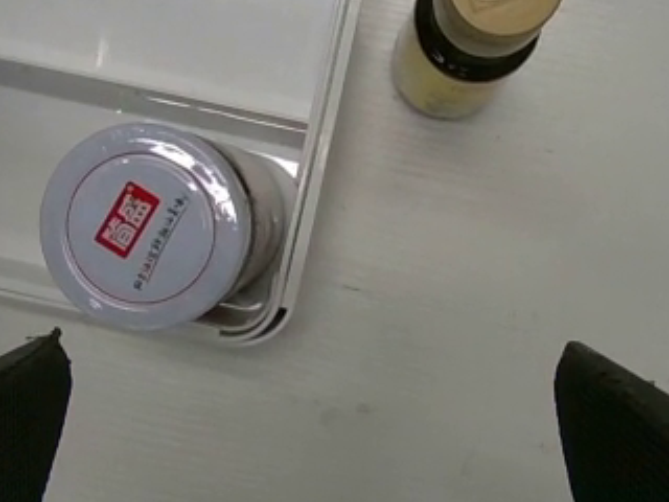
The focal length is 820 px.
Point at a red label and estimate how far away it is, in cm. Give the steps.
Pixel: (122, 229)
Edge pixels: (109, 250), (145, 189)
Span in pixels = √((145 − 109)² + (250 − 189)²) = 71 px
Physical span ≈ 2.1 cm
Distance = focal length × physical span / span in pixels = 820 × 2.1 / 71 = 24.3 cm
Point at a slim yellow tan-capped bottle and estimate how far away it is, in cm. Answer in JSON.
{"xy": [483, 5], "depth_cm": 18.5}
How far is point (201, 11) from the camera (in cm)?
32.6
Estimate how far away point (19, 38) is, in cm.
32.9
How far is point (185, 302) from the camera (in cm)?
23.9
